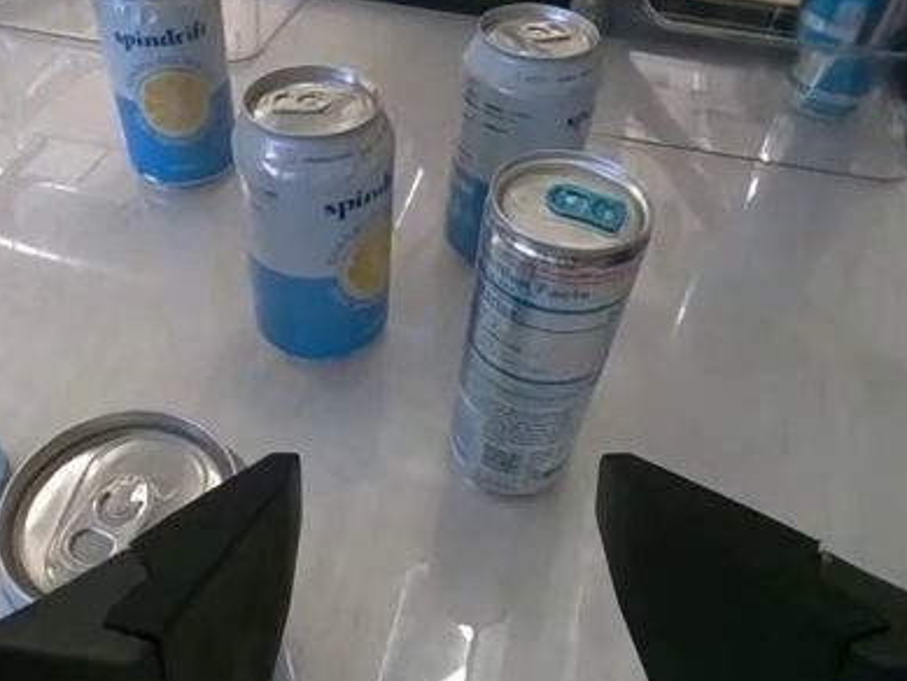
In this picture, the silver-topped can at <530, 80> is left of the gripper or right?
right
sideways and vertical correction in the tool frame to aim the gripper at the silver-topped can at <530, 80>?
0.049 metres right, 0.057 metres up
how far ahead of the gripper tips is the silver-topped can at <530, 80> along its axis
0.256 metres
